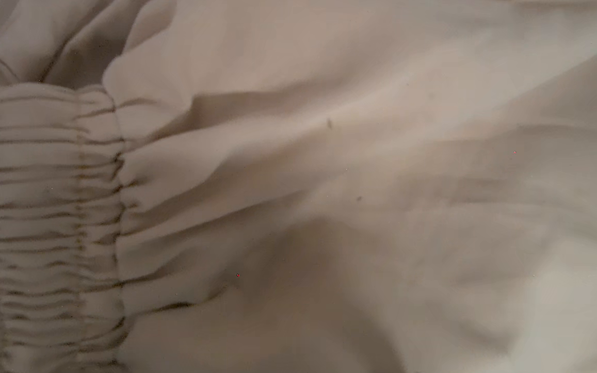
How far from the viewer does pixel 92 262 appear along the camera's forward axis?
0.083 meters

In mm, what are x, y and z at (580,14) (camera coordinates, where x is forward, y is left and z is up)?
(112, -77, 45)

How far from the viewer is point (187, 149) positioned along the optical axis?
3.38 inches

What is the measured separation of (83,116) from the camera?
79 mm

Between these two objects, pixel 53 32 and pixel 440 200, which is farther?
pixel 440 200

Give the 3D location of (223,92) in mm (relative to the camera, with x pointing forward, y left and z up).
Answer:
(88, 20, 23)

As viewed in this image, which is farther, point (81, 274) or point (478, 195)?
point (478, 195)

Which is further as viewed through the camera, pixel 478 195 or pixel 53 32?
pixel 478 195

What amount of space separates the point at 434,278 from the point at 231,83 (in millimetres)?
82

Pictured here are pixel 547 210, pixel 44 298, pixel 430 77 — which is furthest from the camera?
pixel 547 210

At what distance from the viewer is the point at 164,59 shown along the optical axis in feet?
0.276

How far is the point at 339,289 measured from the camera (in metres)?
0.105

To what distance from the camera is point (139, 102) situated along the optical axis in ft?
0.275

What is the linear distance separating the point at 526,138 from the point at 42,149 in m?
0.141

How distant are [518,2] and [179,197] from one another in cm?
10.5

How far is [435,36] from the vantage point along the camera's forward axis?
0.319 feet

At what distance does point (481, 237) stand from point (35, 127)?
129mm

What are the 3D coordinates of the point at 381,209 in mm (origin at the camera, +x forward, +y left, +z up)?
(114, -25, -7)

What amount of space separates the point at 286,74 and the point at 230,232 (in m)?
0.043

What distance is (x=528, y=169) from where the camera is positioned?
0.403ft

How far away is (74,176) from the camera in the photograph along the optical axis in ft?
0.257

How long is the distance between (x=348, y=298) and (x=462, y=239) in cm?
4.1

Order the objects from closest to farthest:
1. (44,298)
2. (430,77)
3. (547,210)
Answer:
(44,298) → (430,77) → (547,210)
